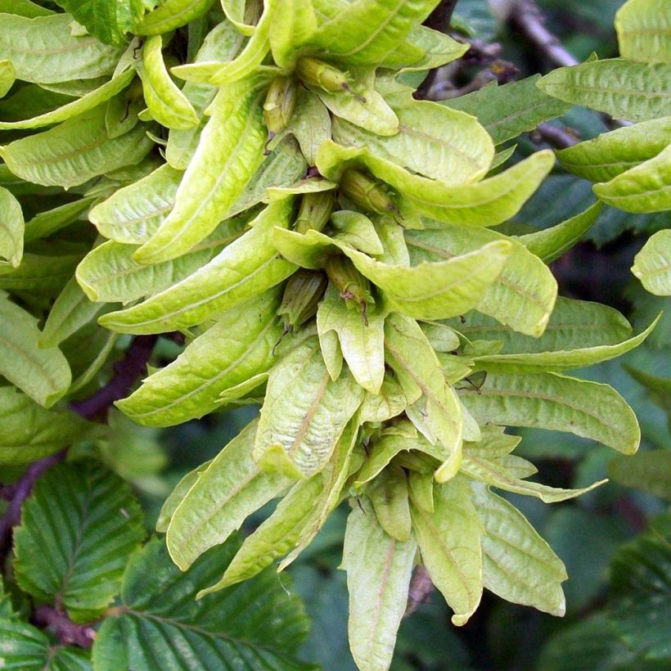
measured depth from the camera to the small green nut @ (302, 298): 0.161 meters
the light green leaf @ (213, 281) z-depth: 0.150 meters
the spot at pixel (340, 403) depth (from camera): 0.159 meters
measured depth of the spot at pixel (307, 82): 0.156 meters
